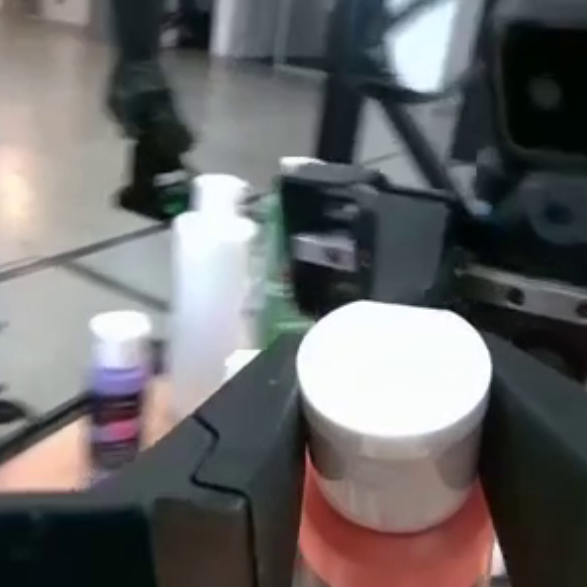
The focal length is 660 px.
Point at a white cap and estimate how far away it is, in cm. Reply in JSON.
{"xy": [393, 358], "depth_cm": 9.5}
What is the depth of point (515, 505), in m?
0.084
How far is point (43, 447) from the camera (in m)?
0.405
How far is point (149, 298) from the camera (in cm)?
252.7
